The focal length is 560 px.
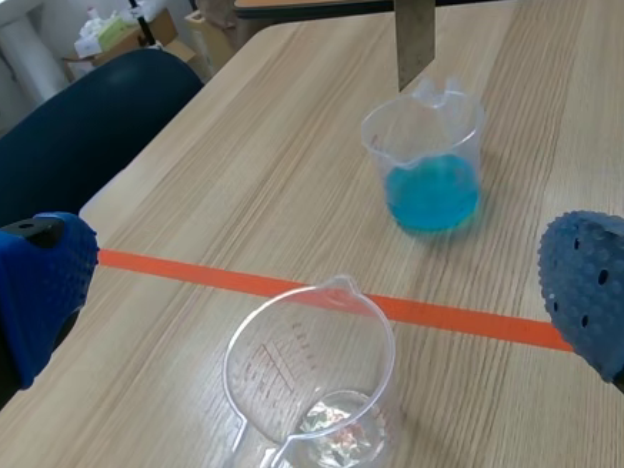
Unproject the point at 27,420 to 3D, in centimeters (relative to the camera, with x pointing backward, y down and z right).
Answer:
(-42.7, 14.6, -22.2)

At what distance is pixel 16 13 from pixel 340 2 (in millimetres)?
1796

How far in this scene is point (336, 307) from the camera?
1.094ft

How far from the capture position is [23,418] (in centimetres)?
42.9

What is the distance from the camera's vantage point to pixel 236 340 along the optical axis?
320 millimetres

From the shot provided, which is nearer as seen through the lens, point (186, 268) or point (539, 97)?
point (186, 268)

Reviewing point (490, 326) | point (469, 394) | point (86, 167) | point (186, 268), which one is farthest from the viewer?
point (86, 167)

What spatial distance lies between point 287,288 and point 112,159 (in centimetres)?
41.9

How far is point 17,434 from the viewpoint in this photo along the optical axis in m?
0.418

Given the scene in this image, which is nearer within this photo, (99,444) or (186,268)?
(99,444)

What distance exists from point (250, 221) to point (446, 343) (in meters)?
0.229

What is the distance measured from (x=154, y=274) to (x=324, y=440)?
0.289 m

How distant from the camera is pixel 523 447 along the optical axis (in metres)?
0.325

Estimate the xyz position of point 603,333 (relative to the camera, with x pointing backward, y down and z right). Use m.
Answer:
(-0.093, 0.016, 0.046)

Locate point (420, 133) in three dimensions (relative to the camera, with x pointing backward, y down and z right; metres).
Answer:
(-0.490, -0.087, 0.093)

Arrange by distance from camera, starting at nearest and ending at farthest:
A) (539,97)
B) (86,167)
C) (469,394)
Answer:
1. (469,394)
2. (539,97)
3. (86,167)

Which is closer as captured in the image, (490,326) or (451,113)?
(490,326)

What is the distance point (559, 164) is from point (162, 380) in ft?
1.217

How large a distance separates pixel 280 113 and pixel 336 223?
228 millimetres

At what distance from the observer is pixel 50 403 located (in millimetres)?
435

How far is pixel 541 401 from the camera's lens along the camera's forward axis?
341mm

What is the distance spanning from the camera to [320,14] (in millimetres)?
914

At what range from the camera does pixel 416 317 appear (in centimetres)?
40.9
